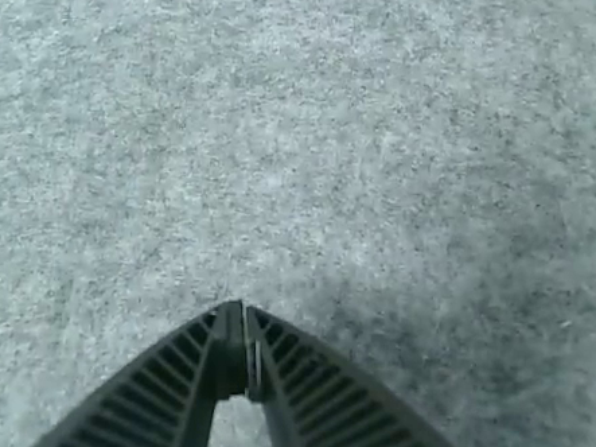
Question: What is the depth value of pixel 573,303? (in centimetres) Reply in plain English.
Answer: The distance between the lens and pixel 573,303 is 17.3 cm.

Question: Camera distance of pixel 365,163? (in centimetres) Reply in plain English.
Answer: Pixel 365,163 has a depth from the camera of 19.4 cm.

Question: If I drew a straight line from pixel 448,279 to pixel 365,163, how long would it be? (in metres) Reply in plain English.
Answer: Between pixel 448,279 and pixel 365,163, the distance is 0.045 m.

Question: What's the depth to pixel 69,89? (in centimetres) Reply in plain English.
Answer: Measured from the camera, pixel 69,89 is 21.1 cm away.

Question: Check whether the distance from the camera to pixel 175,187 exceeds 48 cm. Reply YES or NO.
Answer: NO.

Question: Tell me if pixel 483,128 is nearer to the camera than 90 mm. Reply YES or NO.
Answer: NO.

